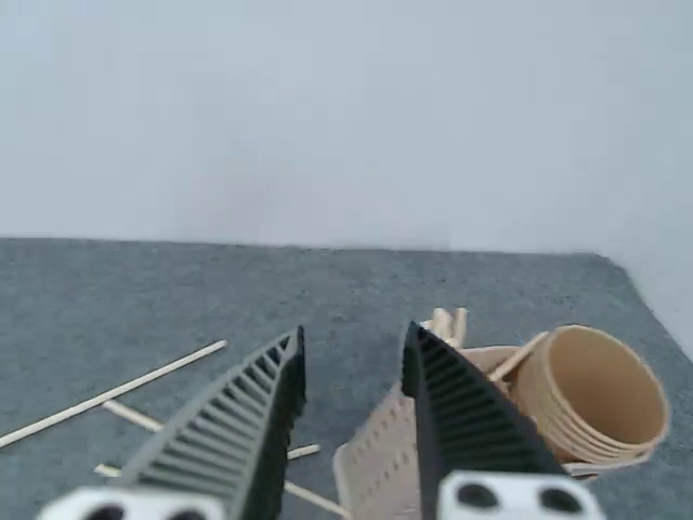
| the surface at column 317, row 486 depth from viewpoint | 37.8 centimetres. |
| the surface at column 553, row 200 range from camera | 59.4 centimetres. |
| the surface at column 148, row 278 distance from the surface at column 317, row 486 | 23.5 centimetres. |
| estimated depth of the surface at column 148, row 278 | 45.0 centimetres. |
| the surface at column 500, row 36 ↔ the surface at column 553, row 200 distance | 24.1 centimetres. |
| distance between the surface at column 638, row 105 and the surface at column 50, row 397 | 60.1 centimetres. |
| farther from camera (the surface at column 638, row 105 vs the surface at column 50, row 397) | The surface at column 638, row 105. |
